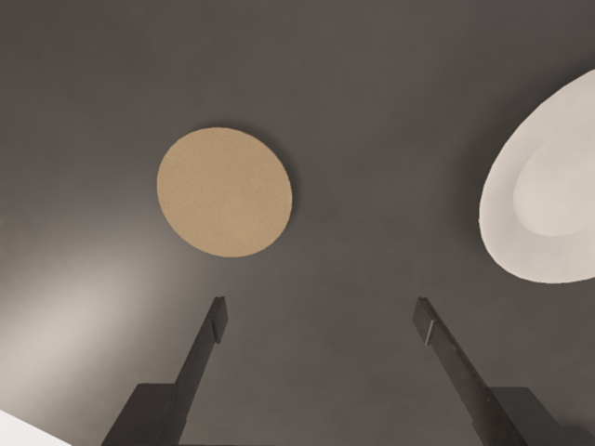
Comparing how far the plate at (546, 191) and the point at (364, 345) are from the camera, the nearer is the plate at (546, 191).
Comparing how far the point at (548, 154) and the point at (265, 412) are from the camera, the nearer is the point at (548, 154).
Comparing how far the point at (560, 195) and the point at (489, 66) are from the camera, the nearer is the point at (489, 66).
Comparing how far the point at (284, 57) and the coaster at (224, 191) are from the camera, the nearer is the point at (284, 57).
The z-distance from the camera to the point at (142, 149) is 16.7 centimetres.
